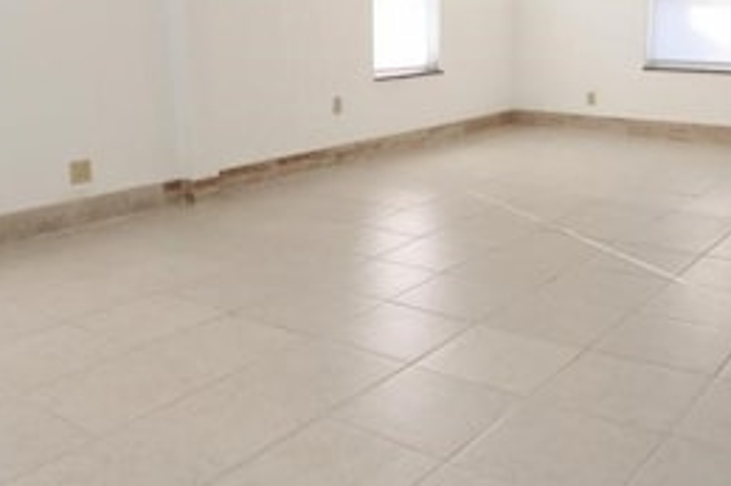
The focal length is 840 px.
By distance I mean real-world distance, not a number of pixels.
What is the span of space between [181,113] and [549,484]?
377 centimetres

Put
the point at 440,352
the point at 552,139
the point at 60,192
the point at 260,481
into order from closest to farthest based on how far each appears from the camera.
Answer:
the point at 260,481 < the point at 440,352 < the point at 60,192 < the point at 552,139

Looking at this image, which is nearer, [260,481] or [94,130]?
[260,481]

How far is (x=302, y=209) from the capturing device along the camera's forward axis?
5217 mm

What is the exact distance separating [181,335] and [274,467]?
1.07 metres

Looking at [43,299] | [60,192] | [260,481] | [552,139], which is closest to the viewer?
[260,481]

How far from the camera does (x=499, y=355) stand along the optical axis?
10.00 ft

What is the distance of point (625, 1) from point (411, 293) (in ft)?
16.1

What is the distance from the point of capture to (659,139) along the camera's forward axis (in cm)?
740

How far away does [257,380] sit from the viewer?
294 centimetres

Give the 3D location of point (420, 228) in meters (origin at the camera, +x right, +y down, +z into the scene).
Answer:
(0.32, -0.09, 4.72)

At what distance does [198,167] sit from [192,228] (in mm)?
724

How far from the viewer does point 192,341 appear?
10.8 ft

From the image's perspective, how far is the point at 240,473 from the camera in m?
2.39

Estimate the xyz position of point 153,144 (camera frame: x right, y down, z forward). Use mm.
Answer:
(-1297, -623, 5273)

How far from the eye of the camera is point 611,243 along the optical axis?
4324 millimetres

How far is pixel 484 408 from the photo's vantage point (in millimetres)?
2676

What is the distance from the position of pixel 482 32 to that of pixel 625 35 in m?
1.32

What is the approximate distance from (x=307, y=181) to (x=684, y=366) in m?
3.57

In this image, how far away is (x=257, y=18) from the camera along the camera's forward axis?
5.66m

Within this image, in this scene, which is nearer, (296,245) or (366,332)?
(366,332)

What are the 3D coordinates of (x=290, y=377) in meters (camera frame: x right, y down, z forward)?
(-0.24, 0.45, 2.95)

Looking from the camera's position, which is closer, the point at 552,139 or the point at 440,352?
the point at 440,352
